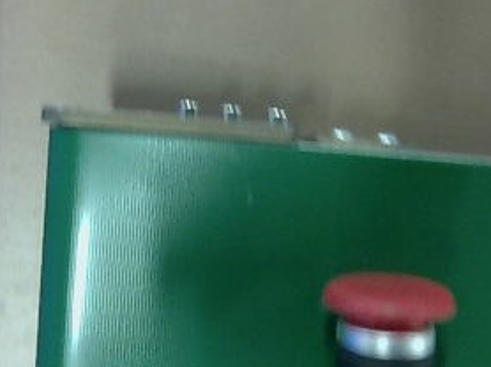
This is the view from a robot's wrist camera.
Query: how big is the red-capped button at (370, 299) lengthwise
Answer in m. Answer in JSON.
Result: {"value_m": 0.041}
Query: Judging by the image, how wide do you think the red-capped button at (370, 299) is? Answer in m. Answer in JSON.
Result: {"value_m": 0.018}
